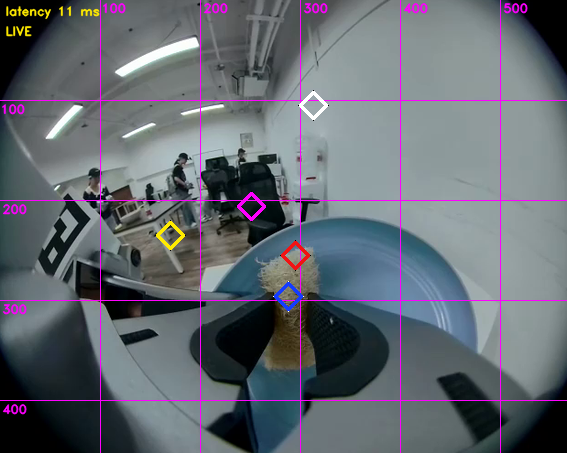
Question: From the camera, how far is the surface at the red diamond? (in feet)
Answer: Approximately 0.4 feet.

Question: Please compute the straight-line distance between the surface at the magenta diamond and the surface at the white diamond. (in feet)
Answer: Approximately 4.2 feet.

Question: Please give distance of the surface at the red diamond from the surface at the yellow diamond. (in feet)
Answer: Approximately 11.4 feet.

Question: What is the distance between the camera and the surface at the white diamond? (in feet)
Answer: Approximately 3.9 feet.

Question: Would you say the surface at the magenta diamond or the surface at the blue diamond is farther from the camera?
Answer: The surface at the magenta diamond.

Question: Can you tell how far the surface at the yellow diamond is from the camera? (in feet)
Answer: Approximately 8.5 feet.

